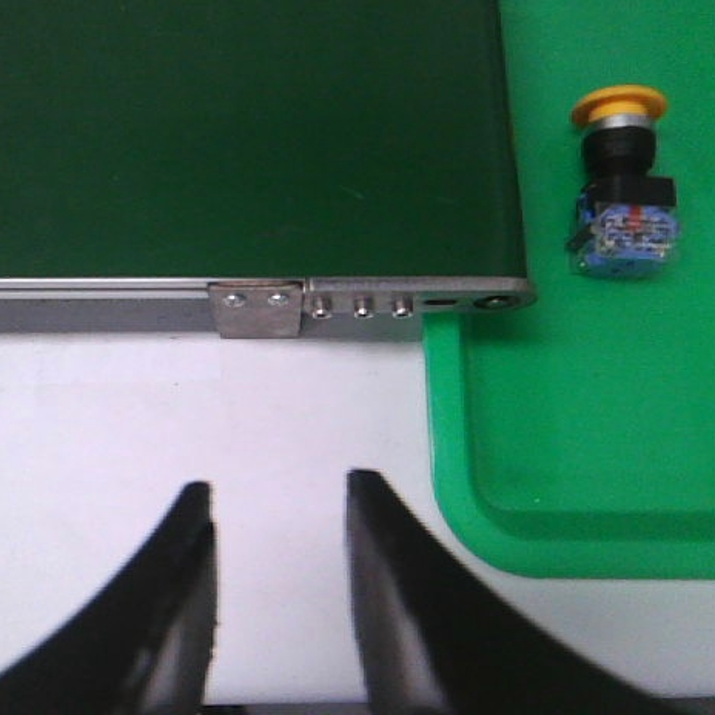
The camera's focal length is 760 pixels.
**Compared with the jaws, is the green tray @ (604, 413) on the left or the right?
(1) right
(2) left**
1

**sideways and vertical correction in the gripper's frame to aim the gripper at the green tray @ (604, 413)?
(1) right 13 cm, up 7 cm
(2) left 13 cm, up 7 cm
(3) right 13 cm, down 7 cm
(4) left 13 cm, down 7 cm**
3

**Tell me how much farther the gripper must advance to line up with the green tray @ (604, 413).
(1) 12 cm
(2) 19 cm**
2

